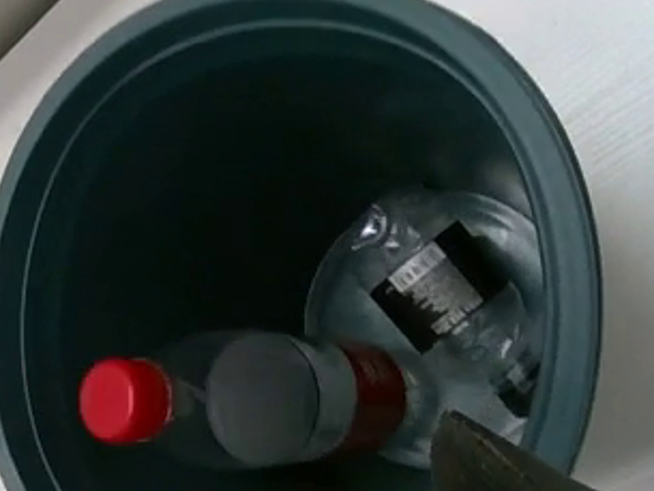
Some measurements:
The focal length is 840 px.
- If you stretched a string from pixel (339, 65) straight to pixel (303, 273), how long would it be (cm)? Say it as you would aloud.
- Nineteen centimetres.
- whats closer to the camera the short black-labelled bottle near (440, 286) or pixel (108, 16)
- The short black-labelled bottle near (440, 286).
